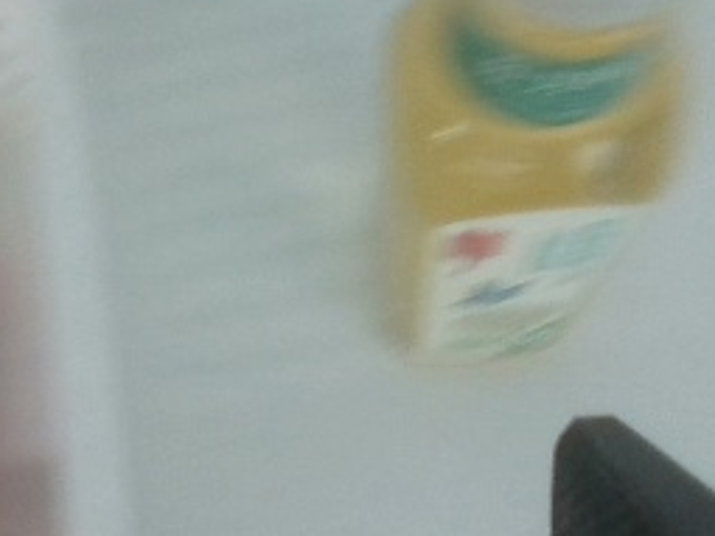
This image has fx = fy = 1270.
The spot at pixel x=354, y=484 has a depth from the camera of 38 centimeters.
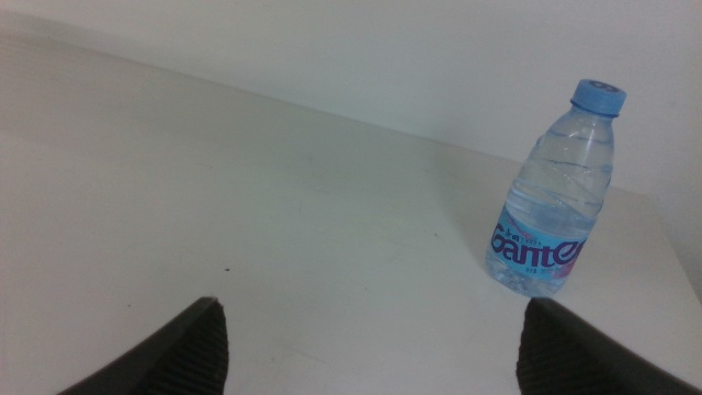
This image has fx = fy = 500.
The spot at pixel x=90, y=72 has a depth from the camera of 64 centimeters.
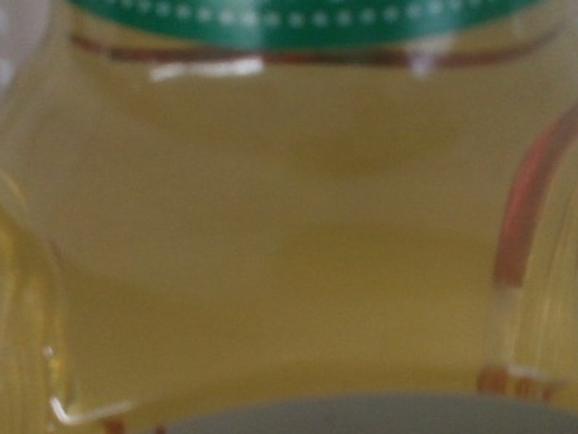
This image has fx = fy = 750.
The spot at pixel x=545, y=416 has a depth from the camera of 9 centimeters.
